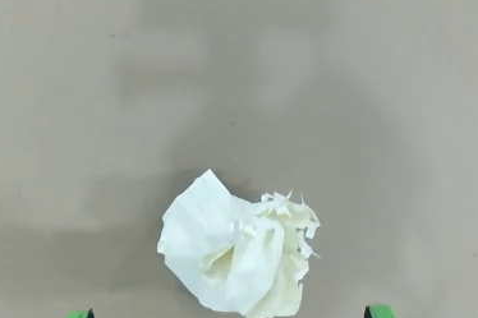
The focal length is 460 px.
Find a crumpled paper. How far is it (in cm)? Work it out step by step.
Position in the image: (238, 259)
Edge pixels: (162, 231), (305, 276)
Apparent size = √((305 - 162)² + (276 - 231)²) = 150 px
True size ≈ 5.6 cm
Distance from the camera = focal length · true size / apparent size = 460 · 5.6 / 150 = 17.2 cm
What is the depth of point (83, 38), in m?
0.176
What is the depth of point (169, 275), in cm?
20.1
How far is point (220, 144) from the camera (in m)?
0.190
